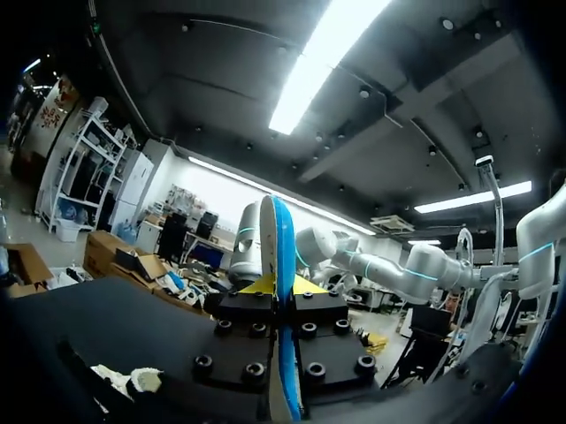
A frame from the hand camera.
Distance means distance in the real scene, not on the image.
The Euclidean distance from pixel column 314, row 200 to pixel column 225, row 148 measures 266 cm.
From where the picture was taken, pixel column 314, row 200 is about 479 cm away.
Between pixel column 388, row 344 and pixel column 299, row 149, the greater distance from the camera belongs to pixel column 299, row 149.
